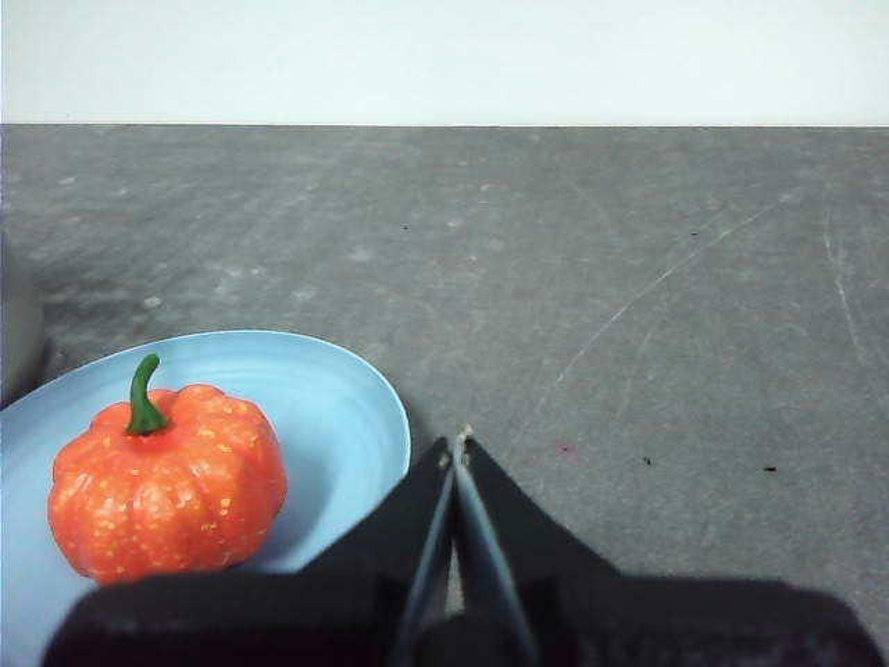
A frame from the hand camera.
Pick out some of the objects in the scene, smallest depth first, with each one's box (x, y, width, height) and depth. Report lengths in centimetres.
1. orange pumpkin: [49, 354, 239, 230]; 21.4 cm
2. blue plate: [1, 331, 409, 336]; 30.4 cm

